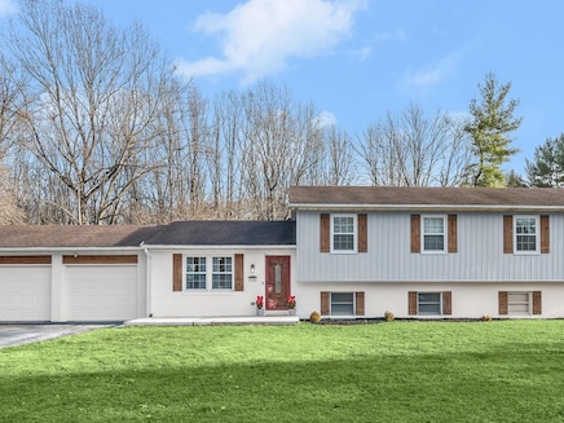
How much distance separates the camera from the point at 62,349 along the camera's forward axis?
10303mm

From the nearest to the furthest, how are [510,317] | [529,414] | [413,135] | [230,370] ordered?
1. [529,414]
2. [230,370]
3. [510,317]
4. [413,135]

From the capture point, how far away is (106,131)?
29.5 metres

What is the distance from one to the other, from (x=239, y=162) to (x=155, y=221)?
685 cm

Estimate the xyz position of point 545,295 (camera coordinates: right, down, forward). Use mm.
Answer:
(9470, 3017, 16632)

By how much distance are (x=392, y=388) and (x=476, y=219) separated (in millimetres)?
12061

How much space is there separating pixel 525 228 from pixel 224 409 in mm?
14745

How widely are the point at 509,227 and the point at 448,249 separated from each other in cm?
238

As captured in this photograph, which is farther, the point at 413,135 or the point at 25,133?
the point at 413,135

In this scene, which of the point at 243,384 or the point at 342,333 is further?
the point at 342,333

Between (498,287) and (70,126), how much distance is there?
81.3 feet

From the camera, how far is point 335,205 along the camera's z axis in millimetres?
16461

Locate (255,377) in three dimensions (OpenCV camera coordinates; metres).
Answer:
(-0.39, 2.46, 7.07)

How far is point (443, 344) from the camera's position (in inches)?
383

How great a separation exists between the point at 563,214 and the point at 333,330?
9.88 meters

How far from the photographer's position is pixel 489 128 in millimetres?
31540

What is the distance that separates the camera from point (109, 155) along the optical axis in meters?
29.7

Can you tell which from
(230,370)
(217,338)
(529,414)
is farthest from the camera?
(217,338)

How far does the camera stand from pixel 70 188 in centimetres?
3041

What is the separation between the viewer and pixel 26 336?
43.8 feet

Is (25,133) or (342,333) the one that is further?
(25,133)

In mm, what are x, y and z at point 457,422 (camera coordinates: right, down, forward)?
(1800, 2165, 4728)

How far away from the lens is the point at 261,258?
17128mm
